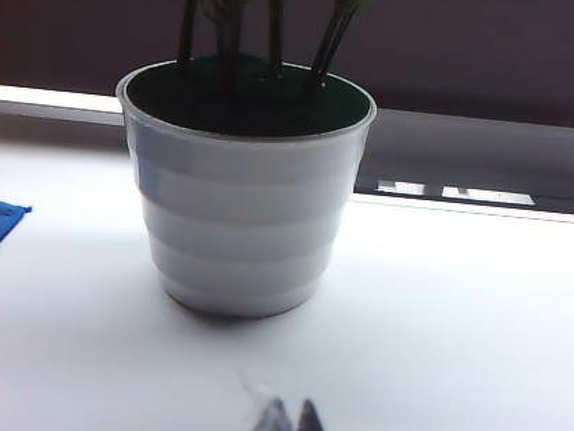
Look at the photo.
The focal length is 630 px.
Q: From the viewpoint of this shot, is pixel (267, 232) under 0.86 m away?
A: yes
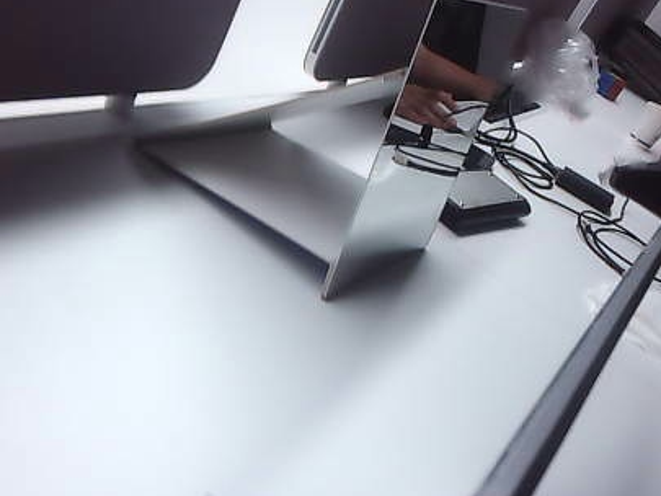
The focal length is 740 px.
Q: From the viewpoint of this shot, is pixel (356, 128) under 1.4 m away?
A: yes
